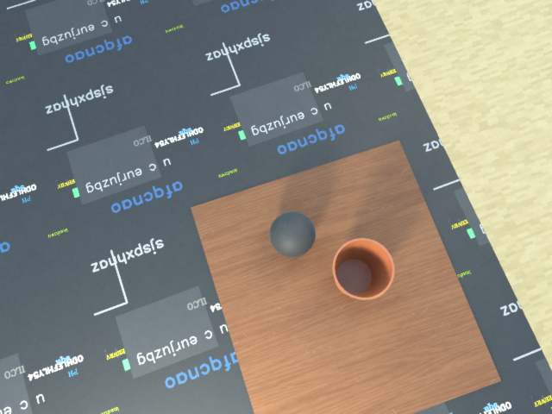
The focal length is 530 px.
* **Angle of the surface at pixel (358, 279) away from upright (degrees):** 90
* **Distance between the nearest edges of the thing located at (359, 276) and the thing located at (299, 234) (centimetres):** 4.0
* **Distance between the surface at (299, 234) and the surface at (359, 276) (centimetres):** 12.0
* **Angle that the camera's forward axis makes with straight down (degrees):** 15
